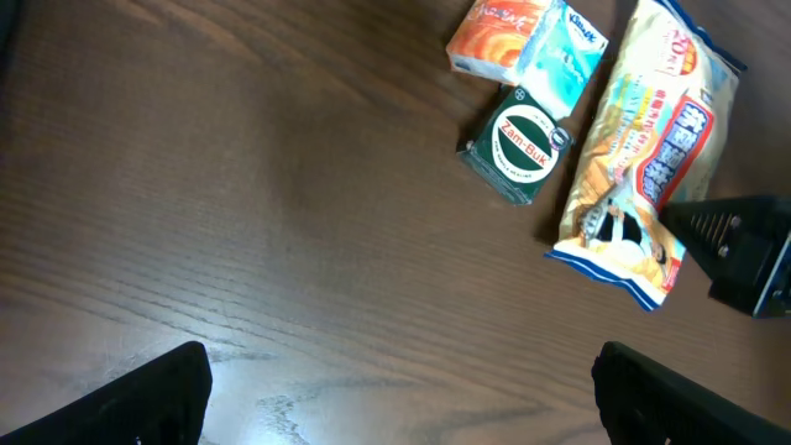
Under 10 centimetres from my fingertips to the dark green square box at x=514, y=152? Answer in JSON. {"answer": false}
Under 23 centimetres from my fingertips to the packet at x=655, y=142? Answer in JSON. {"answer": false}
